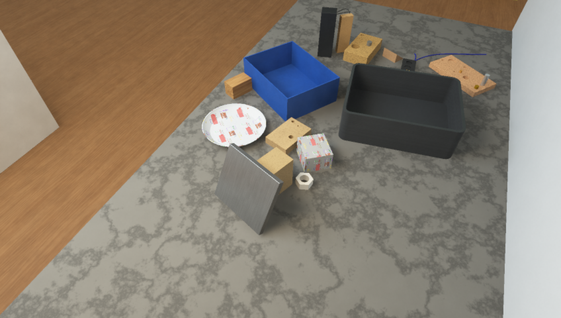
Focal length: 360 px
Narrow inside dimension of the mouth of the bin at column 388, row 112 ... 23.1 cm
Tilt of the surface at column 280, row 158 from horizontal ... 0°
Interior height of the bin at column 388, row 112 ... 9.3 cm
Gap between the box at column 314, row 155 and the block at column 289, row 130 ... 1.2 cm
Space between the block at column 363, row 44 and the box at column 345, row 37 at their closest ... 0.8 cm
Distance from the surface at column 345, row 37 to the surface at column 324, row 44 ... 8.3 cm
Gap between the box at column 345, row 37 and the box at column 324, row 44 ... 1.4 cm
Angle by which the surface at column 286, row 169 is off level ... 89°
